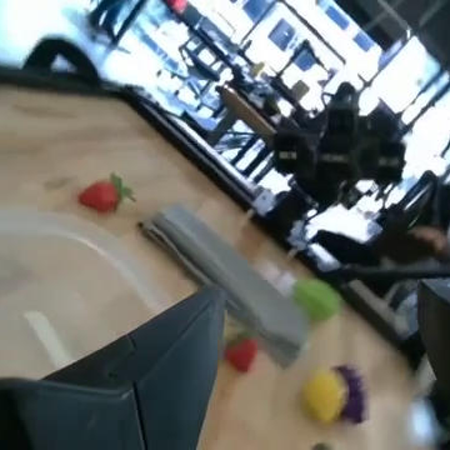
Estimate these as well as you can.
After a left-right flip of the picture, where would the round green cabbage-like toy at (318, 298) sit relative to the red strawberry at (100, 198): right or left?

left

Should a gripper that must stay clear of the yellow toy lemon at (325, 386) avoid moving right from the red strawberry at (100, 198), as seen by the camera?

yes

If the screen darkens row by row starting at the top, which of the yellow toy lemon or the red strawberry at (100, 198) goes dark first?

the red strawberry

After turning this image 90 degrees to the right, is the round green cabbage-like toy in the top or bottom half?

bottom

Suppose one were moved onto the camera's line of sight to the other, both keeping their distances. Which of the red strawberry at (100, 198) or the round green cabbage-like toy would be blocked?

the round green cabbage-like toy

Is the yellow toy lemon closer to the left or right edge of the photo?

right

